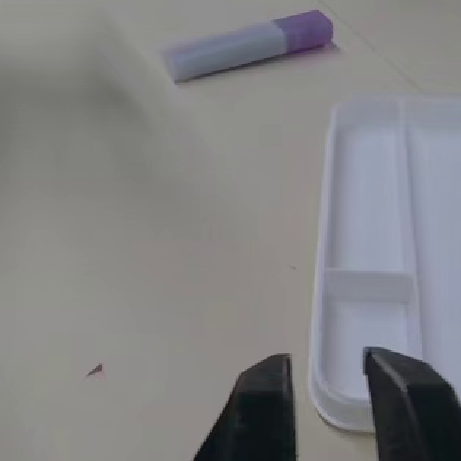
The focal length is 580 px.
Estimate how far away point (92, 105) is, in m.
0.337
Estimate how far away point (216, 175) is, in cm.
28.9
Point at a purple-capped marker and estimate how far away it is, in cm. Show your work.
Pixel: (299, 32)
Endpoints: (167, 65), (331, 24)
Apparent size = √((331 − 167)² + (65 − 24)²) = 169 px
True size ≈ 11.3 cm
Distance from the camera = focal length × true size / apparent size = 580 × 11.3 / 169 = 38.8 cm
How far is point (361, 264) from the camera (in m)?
0.247
